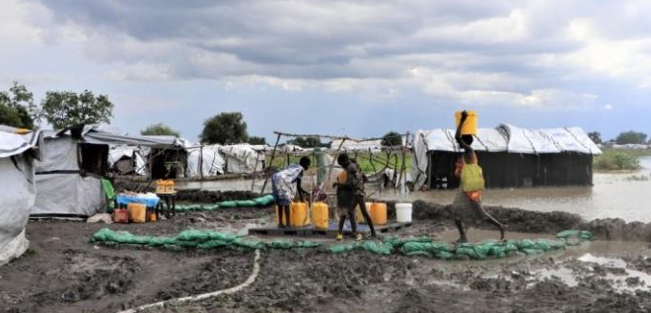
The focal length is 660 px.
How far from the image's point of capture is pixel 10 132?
32.0 ft

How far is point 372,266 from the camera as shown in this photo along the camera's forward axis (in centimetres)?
847

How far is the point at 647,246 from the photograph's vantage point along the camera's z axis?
10.1 metres

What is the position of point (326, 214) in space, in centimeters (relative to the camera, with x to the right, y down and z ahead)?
(3, 101, 1150)

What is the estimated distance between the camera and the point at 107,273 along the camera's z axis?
8.33m

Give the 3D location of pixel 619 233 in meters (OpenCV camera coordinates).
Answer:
(4.81, 1.26, 10.81)

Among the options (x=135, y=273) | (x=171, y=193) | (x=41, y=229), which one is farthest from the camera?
(x=171, y=193)

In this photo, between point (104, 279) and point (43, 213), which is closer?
point (104, 279)

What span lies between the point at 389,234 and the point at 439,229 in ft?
4.43

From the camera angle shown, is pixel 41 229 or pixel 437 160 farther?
pixel 437 160

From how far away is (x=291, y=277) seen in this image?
7.91 meters

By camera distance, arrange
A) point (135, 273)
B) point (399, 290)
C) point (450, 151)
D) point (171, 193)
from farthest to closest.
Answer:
point (450, 151) → point (171, 193) → point (135, 273) → point (399, 290)

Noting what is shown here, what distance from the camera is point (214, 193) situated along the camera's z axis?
21098 mm

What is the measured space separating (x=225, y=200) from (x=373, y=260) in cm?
1196

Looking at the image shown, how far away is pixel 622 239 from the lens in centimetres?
1075

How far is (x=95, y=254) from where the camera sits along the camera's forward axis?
394 inches

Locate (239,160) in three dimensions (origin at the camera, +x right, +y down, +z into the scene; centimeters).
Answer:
(-468, 21, 3608)

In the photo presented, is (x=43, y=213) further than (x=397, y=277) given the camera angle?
Yes

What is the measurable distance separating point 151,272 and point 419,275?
3.50 m

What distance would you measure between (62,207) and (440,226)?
795 centimetres

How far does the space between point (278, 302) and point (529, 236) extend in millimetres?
6753

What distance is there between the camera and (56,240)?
1101 cm

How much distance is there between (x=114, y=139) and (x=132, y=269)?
6.39 metres
